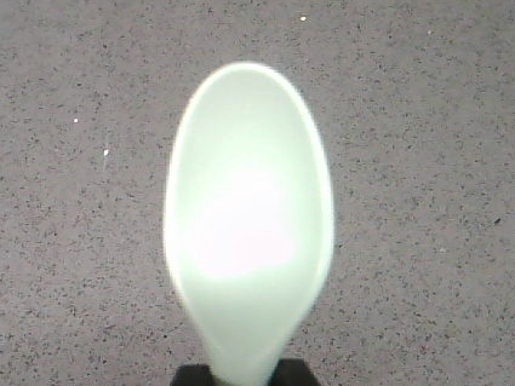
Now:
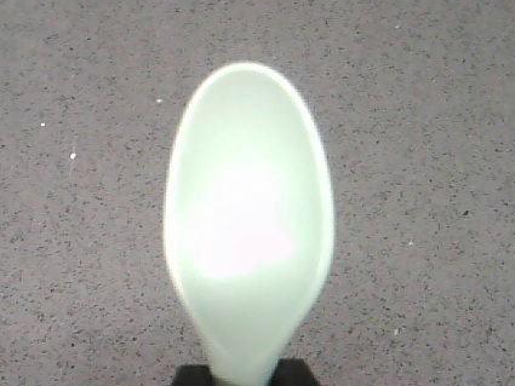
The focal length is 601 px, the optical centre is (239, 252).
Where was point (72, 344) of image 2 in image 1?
[103, 339]
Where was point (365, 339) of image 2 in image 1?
[395, 344]
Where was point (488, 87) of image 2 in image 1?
out of view
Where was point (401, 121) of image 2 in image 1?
[434, 127]
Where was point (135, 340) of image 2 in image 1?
[166, 337]
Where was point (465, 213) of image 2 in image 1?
[497, 221]
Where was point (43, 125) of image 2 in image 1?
[76, 121]
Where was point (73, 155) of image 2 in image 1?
[106, 152]
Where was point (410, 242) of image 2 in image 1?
[441, 248]
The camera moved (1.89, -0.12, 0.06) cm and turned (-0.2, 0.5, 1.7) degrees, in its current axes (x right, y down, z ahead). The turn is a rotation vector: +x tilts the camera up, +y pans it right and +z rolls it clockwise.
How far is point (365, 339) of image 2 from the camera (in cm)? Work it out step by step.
Match in image 1: (395, 344)
Lens distortion: small
Corrected for the turn = (395, 344) rotated by (0.2, -0.5, -1.7) degrees = (392, 337)
Disparity in x = 392 - 365 = 27 px
Pixels from centre = 392 - 239 = 153 px
Depth = (focal length * move right - pixels from centre * move ahead) / disparity = (601 * 1.89 - 153 * 0.06) / 27 = (1135.89 - 9.18) / 27 = 1126.71 / 27 = 41.7 cm
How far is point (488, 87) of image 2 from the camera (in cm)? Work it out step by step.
Match in image 1: out of view, so can't triangulate
Depth by eye: about 51.6 cm
